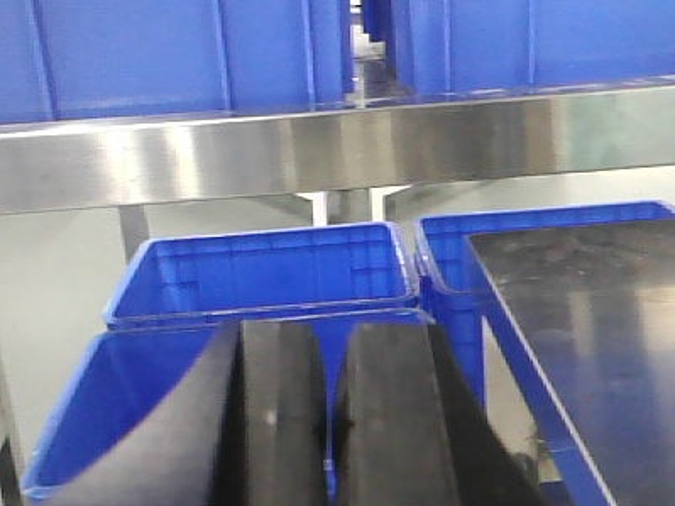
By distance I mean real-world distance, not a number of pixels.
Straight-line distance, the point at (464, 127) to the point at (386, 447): twenty-one inches.
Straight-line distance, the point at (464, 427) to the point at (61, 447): thirty-three inches.
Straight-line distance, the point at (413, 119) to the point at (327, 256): thirty-nine inches.
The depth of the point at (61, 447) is thirty-four inches.
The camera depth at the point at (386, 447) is four inches.
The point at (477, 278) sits twenty-four inches from the camera.
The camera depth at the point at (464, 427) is four inches.
